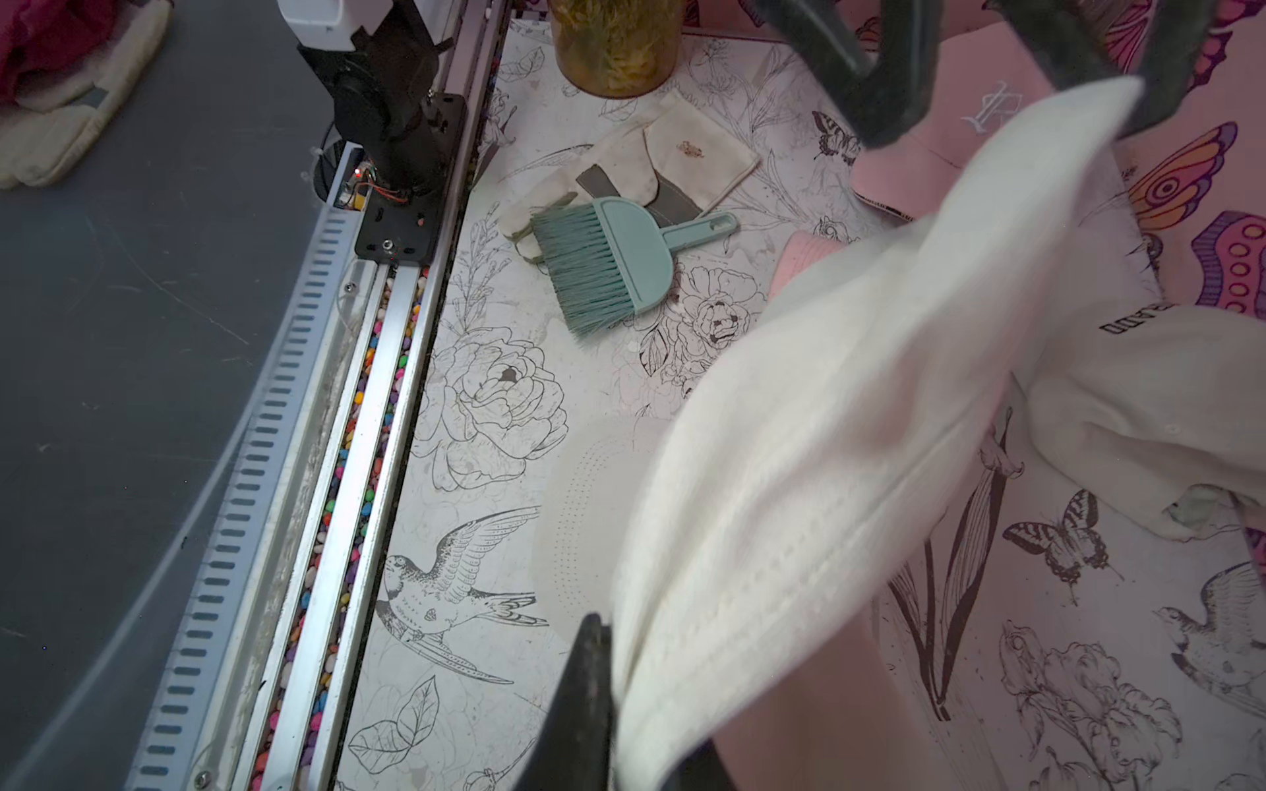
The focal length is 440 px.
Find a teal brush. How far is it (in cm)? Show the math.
Location: (608, 251)
Opposite edges: (551, 278), (731, 213)
Span in pixels = √((731 − 551)² + (278 − 213)²) = 191 px
True span ≈ 19.3 cm
Distance from the camera = focal length × true span ÷ span in pixels = 440 × 19.3 ÷ 191 = 44.5 cm
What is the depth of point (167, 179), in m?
0.445
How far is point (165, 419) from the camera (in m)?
0.372
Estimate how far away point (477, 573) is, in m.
0.346
